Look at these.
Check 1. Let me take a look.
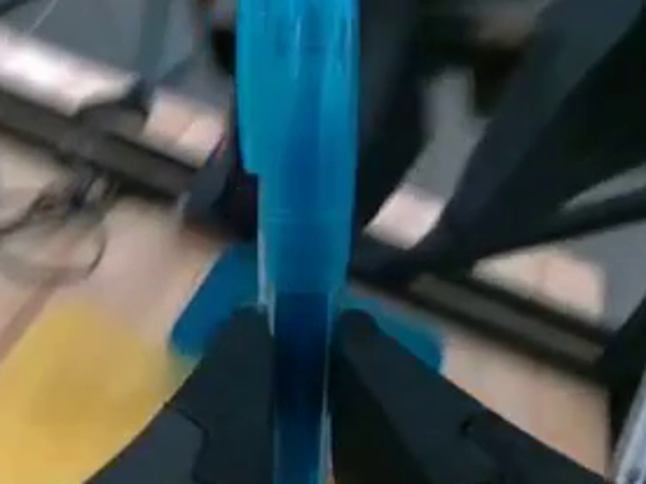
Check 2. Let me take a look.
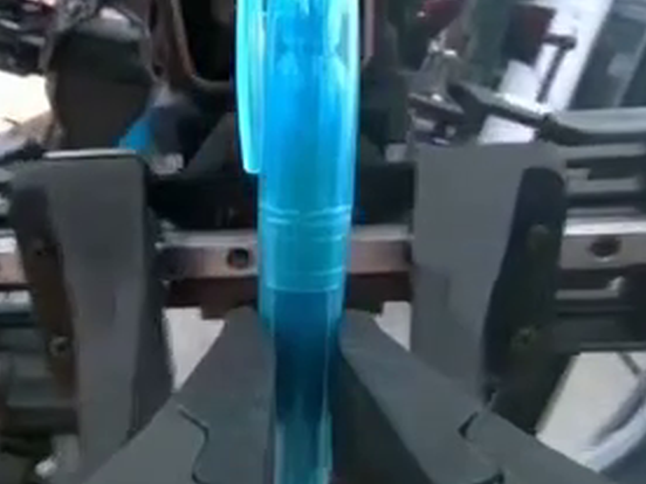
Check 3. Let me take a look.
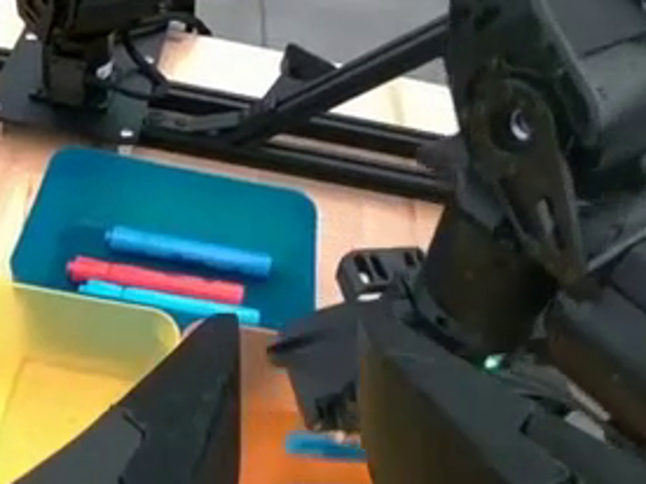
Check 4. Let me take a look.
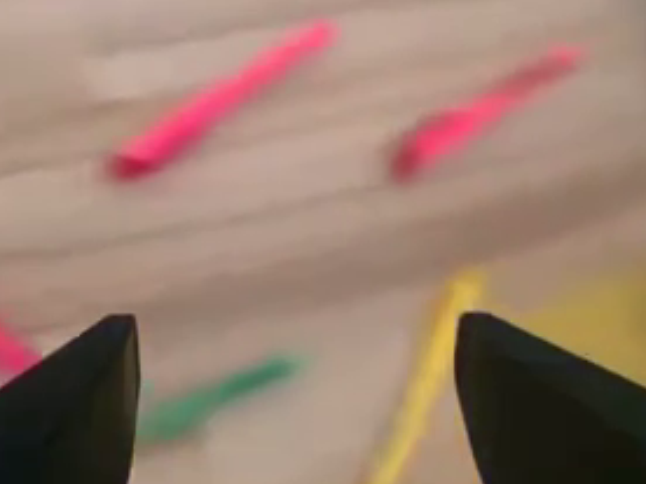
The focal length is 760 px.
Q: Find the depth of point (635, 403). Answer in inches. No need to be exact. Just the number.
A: 3
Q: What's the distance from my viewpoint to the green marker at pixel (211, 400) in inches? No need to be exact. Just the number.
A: 13
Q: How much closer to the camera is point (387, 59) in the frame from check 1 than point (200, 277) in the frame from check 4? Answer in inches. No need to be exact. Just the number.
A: 7
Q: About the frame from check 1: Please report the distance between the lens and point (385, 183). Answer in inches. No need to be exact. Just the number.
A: 6
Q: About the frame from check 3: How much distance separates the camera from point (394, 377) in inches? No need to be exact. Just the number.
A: 4
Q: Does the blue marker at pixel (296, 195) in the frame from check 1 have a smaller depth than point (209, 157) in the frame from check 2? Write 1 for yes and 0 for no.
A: 1
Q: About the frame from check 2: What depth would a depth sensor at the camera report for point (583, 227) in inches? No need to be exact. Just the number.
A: 7
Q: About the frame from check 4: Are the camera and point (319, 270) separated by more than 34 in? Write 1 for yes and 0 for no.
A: 0
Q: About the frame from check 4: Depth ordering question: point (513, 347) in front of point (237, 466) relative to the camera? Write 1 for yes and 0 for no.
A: 1
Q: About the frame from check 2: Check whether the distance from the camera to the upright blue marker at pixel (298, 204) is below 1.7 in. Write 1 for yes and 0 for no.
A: 0
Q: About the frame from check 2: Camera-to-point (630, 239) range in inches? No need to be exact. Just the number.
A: 7
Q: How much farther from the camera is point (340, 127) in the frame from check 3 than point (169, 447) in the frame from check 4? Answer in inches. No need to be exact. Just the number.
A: 14
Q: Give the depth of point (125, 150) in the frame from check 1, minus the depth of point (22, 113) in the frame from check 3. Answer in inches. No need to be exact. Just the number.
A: 7
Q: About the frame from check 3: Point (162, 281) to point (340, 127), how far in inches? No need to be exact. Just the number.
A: 10
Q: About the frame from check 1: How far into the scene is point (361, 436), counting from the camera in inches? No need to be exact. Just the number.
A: 3
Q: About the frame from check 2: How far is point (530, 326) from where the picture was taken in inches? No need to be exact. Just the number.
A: 7
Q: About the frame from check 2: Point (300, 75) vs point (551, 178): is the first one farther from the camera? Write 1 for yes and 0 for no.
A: 0
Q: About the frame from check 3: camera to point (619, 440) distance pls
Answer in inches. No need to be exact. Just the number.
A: 12
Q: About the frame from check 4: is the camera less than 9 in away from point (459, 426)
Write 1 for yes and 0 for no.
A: 0
